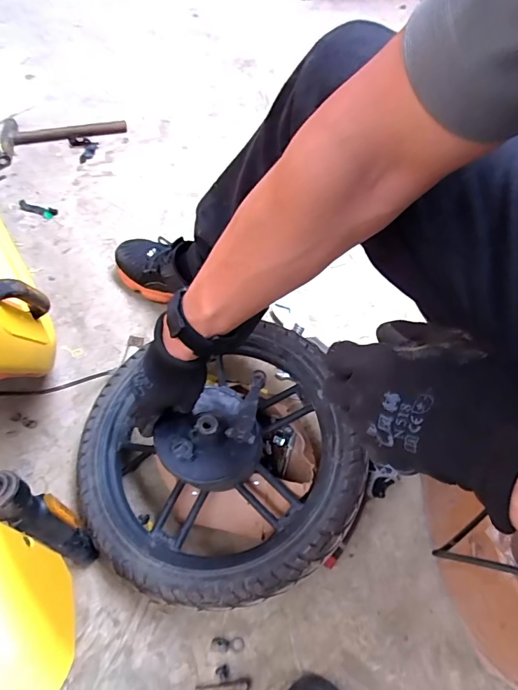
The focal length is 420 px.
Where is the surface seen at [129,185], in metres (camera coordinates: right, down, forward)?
(-0.280, -0.342, 0.940)

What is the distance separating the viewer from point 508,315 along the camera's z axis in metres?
0.339

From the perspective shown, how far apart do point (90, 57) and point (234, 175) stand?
107.4cm

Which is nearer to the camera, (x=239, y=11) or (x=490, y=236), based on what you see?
(x=490, y=236)

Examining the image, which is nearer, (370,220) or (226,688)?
(370,220)

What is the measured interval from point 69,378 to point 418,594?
616mm

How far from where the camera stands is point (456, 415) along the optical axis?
0.212 meters

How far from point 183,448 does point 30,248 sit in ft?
1.956

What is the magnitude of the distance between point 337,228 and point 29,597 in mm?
413

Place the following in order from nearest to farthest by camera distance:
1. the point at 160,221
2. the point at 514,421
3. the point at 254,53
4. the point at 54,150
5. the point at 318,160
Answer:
1. the point at 514,421
2. the point at 318,160
3. the point at 160,221
4. the point at 54,150
5. the point at 254,53

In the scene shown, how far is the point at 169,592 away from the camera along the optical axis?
17.84 inches

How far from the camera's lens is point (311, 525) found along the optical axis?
462 mm

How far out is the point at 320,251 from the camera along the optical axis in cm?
31.4

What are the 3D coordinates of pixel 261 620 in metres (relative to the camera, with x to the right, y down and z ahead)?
(0.003, 0.352, 0.505)

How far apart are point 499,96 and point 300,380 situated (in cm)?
40.6

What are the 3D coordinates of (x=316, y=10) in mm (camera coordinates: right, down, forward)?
(164, -945, 1283)

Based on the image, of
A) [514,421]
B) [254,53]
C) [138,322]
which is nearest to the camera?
[514,421]

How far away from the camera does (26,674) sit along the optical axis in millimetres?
325

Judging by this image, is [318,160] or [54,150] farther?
[54,150]

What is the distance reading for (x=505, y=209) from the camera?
33.0 centimetres

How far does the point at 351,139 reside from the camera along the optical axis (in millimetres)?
256

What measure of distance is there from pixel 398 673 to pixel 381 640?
0.037m

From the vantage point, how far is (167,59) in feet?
4.130
